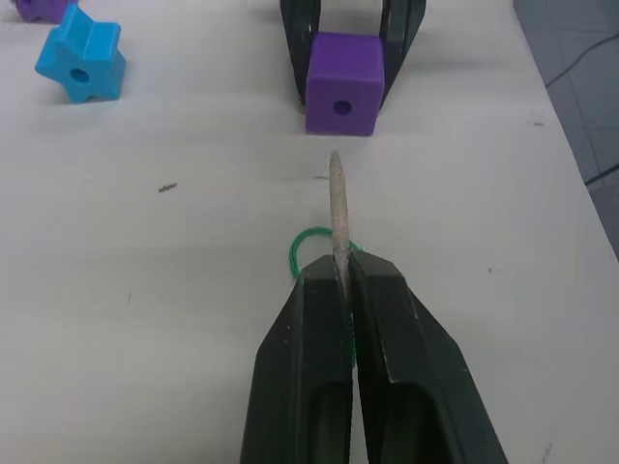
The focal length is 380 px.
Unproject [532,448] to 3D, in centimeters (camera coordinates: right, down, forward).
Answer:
(6.1, 6.0, 10.3)

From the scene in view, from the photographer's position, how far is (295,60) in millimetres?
158

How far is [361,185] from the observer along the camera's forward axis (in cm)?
14.9

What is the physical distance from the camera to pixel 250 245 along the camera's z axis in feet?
0.448

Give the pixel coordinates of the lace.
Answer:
(293, 252)

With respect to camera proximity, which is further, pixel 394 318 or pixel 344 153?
pixel 344 153

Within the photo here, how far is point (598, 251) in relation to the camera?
0.430 ft

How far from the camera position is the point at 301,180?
0.151 m

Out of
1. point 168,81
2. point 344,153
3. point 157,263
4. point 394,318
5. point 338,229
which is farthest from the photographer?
point 168,81

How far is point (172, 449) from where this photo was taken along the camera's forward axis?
0.105 m

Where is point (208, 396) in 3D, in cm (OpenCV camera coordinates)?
(-3.0, 4.9, 11.1)

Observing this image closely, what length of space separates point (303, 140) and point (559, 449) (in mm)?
135

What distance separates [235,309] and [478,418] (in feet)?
0.277

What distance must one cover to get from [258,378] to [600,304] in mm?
118

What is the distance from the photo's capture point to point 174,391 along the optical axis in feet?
0.369

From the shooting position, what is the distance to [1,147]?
0.546 ft

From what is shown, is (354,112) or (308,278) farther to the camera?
(354,112)

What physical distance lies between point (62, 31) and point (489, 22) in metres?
0.204
